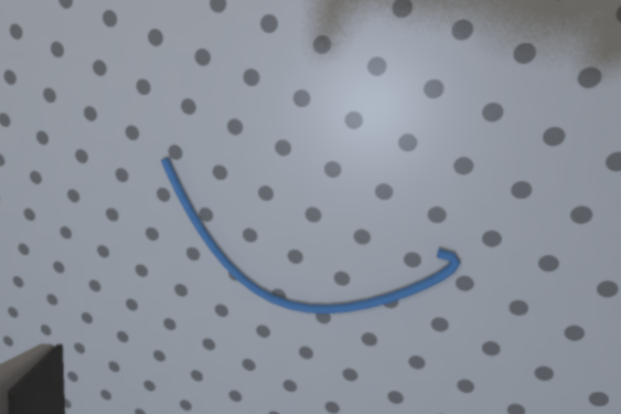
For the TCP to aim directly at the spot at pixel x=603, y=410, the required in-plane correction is 17.7 cm to the right and 12.5 cm down.
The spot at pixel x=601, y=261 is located 24.8 cm from the end effector's fingertips.
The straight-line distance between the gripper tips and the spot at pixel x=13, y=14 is 33.5 cm.
